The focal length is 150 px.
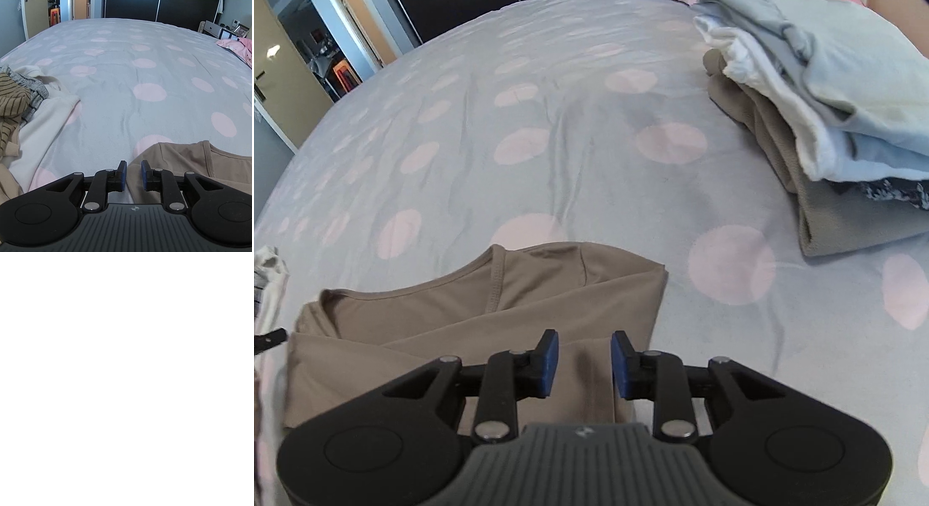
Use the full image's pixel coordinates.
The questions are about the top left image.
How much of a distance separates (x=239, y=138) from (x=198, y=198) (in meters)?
0.281

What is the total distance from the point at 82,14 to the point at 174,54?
10.664 ft

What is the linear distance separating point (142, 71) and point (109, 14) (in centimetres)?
203.3

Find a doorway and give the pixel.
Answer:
(56, 13)

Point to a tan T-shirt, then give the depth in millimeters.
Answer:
(221, 170), 189 millimeters

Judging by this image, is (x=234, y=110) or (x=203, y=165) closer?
(x=203, y=165)

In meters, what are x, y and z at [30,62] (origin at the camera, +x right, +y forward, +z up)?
(-0.360, 0.415, 0.238)

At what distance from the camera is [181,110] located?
282mm

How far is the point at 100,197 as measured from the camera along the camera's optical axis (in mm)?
67

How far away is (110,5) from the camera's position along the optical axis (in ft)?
5.165

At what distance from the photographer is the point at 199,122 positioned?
26.3 centimetres

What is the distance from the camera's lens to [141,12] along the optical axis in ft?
5.349

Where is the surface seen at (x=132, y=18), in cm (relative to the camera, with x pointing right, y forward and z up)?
(6.6, 171.9, 159.7)

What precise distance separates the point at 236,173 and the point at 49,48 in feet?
2.454

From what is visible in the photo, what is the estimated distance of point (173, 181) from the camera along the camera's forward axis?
8.3 cm

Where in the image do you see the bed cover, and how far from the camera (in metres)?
(134, 67), 0.382 metres

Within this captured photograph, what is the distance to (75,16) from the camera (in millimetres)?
2489

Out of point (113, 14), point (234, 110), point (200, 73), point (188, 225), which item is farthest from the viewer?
point (113, 14)

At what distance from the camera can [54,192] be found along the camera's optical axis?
0.066 meters

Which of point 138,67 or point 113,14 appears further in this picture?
point 113,14
